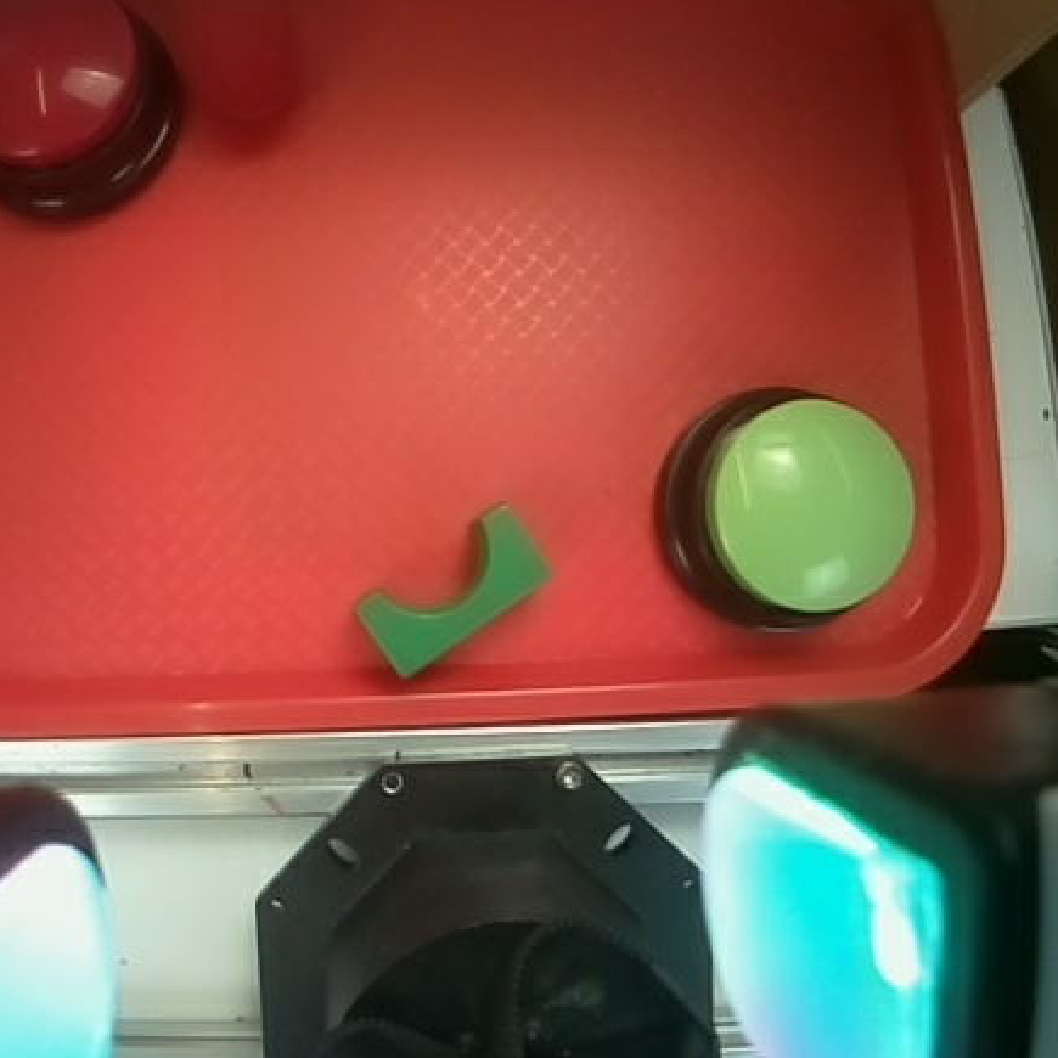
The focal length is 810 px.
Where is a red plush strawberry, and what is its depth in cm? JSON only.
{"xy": [237, 40], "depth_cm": 26.7}
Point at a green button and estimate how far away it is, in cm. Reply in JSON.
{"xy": [806, 504], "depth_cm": 26.2}
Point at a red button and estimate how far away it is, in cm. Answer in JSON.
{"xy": [49, 88], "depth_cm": 26.1}
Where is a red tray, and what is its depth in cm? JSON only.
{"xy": [404, 249], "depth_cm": 29.6}
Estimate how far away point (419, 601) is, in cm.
28.8
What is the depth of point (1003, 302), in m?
0.305
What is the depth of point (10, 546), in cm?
28.6
